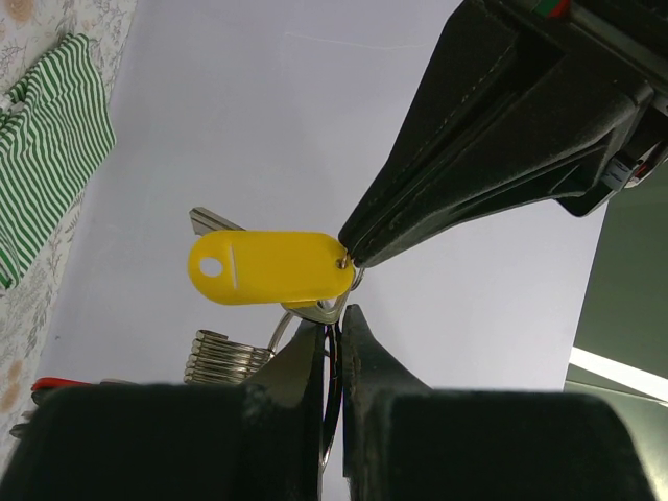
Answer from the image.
The distance between the lens and the surface at <104, 233> is 67 centimetres.
The distance between the lens and the surface at <224, 43> is 69 centimetres.
The distance between the lens and the surface at <95, 453> is 3 centimetres.
The distance between the lens and the surface at <289, 253> is 12 centimetres.
The distance between the lens and the surface at <172, 246> is 68 centimetres.
